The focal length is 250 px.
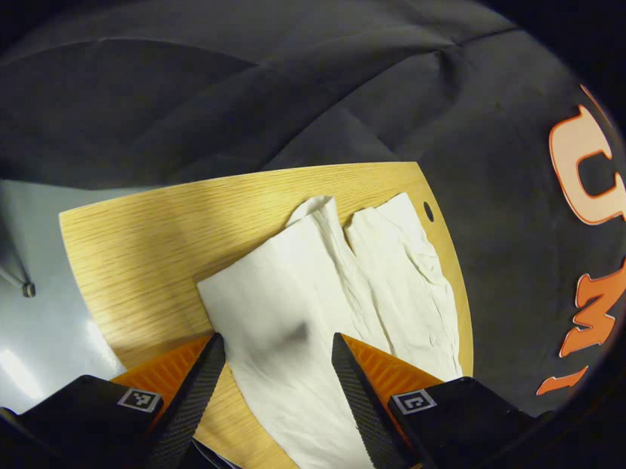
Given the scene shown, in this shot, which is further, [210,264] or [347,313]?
[347,313]

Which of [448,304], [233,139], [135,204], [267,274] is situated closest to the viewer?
[135,204]

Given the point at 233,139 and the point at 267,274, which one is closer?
the point at 267,274

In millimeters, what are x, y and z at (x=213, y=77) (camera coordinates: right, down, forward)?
(-183, -363, 356)

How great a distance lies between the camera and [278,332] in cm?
16.5

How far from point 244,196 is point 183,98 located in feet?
1.332

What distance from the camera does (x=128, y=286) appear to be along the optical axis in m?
0.108

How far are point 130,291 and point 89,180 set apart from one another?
28.29 inches

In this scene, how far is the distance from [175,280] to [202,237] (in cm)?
4.0

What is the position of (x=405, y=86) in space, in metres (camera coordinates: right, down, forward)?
(0.254, -0.420, 0.471)

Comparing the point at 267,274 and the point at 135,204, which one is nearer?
the point at 135,204

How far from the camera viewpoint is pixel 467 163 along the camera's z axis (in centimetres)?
56.1

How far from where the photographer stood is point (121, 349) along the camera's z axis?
3.59 inches

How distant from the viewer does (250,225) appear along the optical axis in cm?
18.6

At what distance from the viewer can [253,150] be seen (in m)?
0.642

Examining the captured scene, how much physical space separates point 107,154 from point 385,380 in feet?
2.399

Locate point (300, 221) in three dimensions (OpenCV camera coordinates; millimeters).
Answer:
(-11, -14, 217)

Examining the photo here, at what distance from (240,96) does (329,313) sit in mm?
513

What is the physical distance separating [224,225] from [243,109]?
455 millimetres

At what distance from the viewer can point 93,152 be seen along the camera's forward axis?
1.289 ft

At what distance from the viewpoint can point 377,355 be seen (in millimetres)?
115

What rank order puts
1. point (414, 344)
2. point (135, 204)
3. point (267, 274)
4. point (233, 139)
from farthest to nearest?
point (233, 139) > point (414, 344) > point (267, 274) > point (135, 204)

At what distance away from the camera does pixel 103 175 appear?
1.628ft
